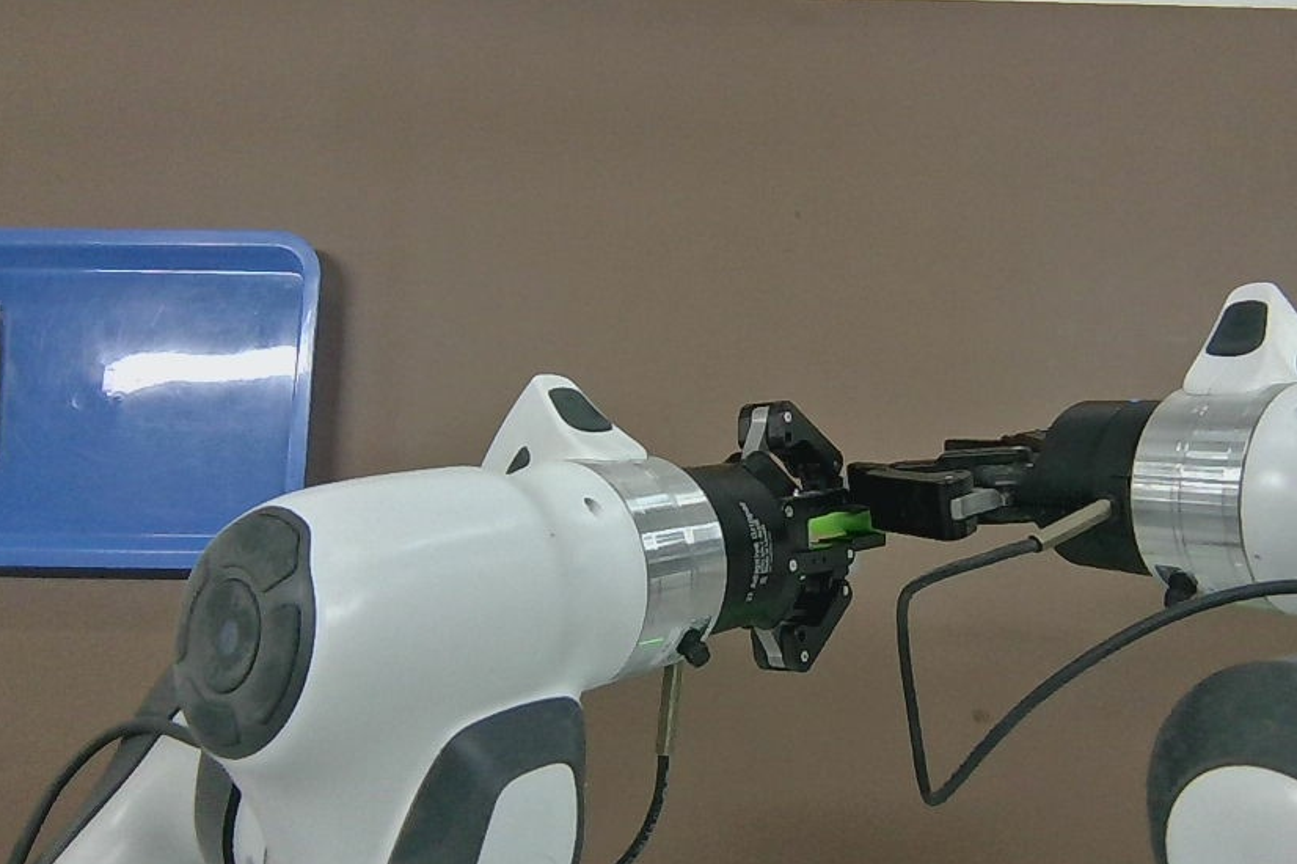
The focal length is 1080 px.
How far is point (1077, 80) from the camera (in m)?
0.93
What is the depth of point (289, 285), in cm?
87.9
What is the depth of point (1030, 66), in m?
0.93
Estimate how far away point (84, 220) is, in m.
0.89
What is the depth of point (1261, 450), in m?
0.39
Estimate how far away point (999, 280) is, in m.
0.90
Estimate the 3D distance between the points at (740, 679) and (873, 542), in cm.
31.0
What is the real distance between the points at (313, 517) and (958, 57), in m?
0.76
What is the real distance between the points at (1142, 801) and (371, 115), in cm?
84.6
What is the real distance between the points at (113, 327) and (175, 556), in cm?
20.8
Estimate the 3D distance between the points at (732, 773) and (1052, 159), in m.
0.57
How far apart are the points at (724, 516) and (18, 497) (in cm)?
71.8
